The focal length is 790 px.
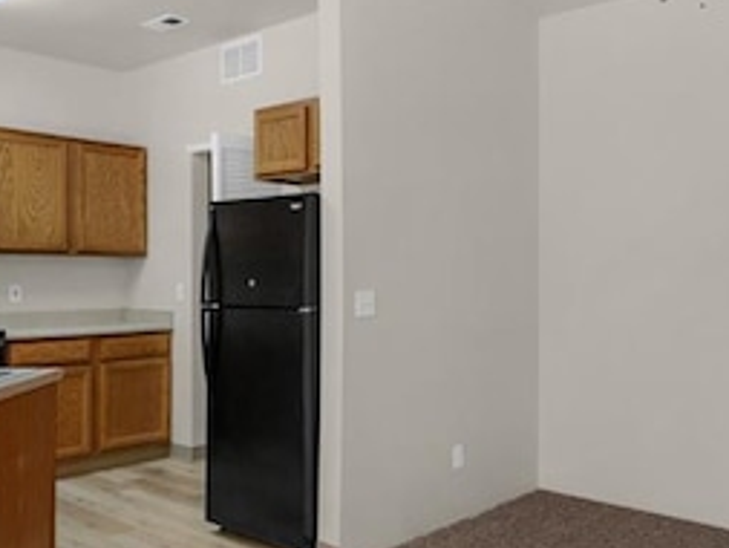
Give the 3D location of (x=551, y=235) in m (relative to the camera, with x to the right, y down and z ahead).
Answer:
(1.10, -0.22, 4.49)

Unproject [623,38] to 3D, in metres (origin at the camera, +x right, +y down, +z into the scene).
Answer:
(1.41, -1.26, 4.14)

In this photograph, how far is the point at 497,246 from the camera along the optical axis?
4.26m

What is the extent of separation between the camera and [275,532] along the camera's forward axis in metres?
3.66

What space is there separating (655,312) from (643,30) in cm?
149

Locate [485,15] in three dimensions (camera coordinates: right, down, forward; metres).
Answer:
(0.66, -1.38, 4.18)

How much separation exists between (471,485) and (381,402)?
0.86 m

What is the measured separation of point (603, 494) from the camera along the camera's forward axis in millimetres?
4240

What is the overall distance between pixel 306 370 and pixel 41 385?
1.11m

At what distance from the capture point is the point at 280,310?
359 centimetres

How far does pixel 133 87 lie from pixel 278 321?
10.6ft

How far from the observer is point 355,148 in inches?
137

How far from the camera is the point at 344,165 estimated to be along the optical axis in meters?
3.45

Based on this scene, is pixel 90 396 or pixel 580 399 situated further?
pixel 90 396

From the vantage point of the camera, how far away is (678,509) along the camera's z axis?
3.94 metres

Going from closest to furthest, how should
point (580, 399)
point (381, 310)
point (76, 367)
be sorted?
point (381, 310) < point (580, 399) < point (76, 367)

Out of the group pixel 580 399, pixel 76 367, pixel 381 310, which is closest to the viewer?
pixel 381 310

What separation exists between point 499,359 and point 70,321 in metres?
3.19

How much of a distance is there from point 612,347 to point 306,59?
97.3 inches

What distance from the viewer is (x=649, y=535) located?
12.2ft

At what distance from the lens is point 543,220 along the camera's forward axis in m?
4.53

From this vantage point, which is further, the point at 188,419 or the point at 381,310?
the point at 188,419
